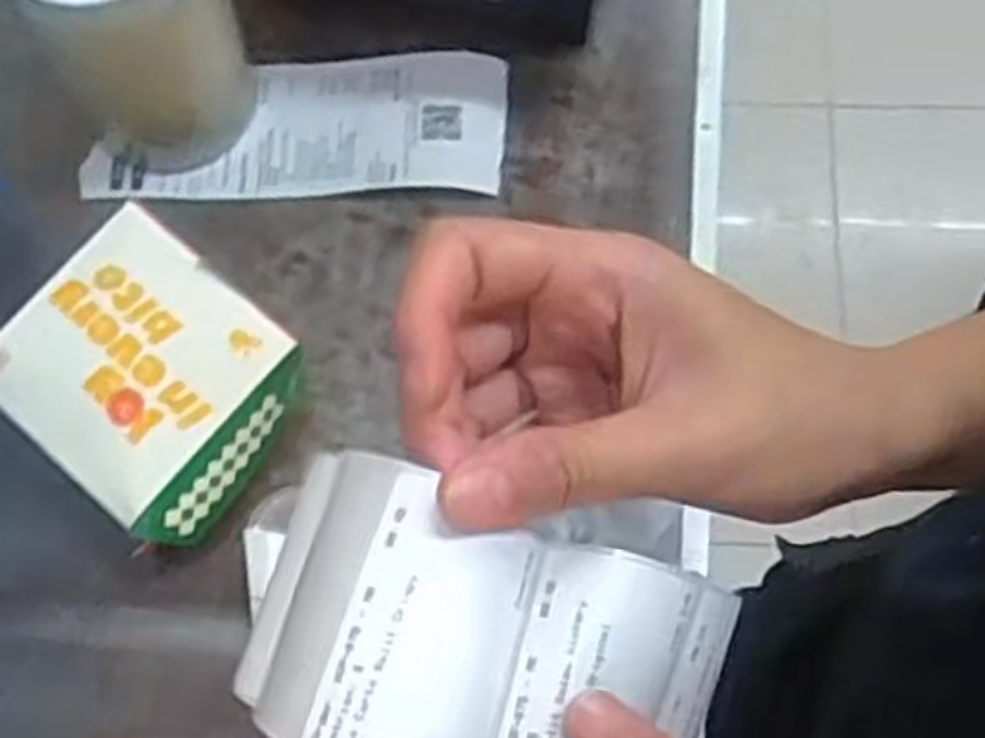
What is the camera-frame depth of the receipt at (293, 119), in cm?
61.4
